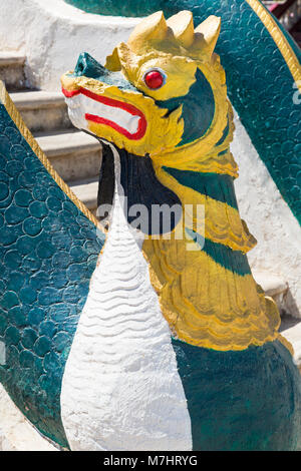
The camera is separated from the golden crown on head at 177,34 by 2.4 meters.
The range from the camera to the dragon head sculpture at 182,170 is 2.5 meters.
